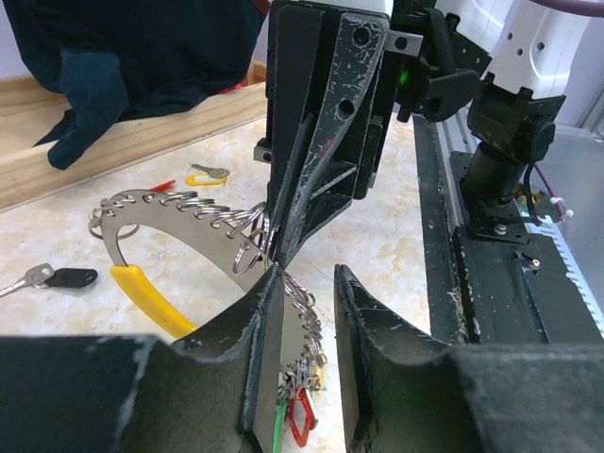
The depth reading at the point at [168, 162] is 0.49 m.
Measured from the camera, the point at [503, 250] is 0.41 m away.
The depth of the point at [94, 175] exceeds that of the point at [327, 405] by 0.17 m.
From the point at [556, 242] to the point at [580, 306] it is 0.10 m.
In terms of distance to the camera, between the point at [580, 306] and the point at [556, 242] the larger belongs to the point at [556, 242].
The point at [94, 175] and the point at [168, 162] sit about 0.09 m from each other.
